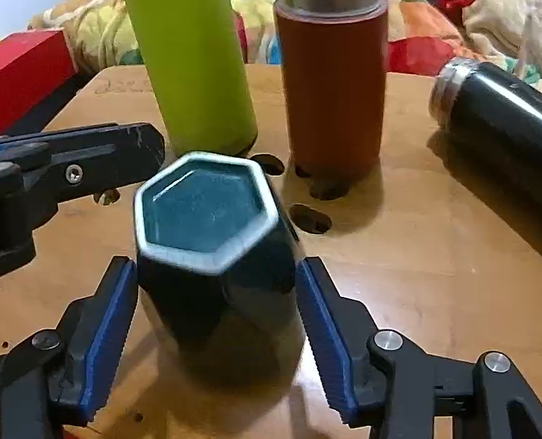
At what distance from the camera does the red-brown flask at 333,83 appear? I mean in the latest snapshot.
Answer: About 17.9cm
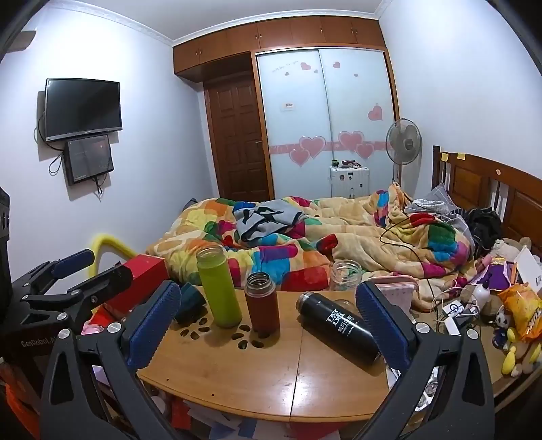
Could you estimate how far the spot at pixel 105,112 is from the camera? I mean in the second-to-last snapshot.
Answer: About 32.2cm
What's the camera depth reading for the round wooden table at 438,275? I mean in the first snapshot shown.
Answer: About 18.8cm
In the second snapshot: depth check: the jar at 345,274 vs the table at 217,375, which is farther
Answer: The jar
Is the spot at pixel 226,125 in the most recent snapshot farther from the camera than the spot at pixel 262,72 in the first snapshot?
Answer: Yes
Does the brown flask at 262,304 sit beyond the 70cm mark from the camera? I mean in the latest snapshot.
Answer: No
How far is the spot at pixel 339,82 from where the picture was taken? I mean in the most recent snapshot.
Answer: About 174.8cm
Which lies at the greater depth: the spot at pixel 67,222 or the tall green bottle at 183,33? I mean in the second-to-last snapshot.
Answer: The spot at pixel 67,222
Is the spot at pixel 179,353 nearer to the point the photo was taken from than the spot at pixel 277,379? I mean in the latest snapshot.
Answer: No
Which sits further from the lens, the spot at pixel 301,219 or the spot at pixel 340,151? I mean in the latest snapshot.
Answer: The spot at pixel 340,151
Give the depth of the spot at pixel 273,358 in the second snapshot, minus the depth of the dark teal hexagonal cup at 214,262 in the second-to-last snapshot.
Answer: 22.0cm
